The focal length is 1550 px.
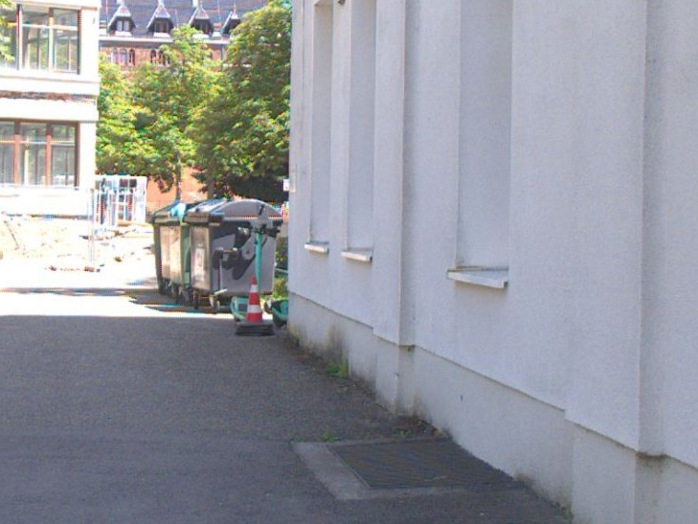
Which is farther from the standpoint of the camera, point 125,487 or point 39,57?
point 39,57

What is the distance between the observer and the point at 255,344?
52.0 feet

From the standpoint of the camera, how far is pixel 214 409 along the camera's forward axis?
11.0m

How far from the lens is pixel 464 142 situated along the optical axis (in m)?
9.57

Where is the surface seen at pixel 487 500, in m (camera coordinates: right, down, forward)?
(0.67, 1.11, 7.73)

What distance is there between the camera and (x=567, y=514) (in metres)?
7.22

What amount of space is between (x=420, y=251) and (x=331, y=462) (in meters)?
2.15

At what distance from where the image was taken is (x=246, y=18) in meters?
73.0

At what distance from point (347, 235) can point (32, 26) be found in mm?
46449

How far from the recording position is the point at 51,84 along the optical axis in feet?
190

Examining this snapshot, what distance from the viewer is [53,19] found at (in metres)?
58.2

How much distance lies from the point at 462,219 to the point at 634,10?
10.4 feet

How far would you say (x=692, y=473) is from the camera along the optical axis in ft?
20.4

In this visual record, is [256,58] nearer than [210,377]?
No

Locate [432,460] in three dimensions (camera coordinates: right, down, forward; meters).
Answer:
(0.47, 1.08, 9.00)

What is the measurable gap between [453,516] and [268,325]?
956 cm

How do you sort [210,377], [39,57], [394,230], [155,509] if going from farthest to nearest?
[39,57]
[210,377]
[394,230]
[155,509]

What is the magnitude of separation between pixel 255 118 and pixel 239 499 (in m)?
60.2

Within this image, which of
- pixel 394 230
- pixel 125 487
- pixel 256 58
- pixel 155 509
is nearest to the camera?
pixel 155 509

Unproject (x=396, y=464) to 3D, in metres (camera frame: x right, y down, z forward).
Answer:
(0.26, 1.09, 8.87)

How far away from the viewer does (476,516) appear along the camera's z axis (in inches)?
290

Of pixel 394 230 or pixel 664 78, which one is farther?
pixel 394 230

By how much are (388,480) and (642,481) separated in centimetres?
218
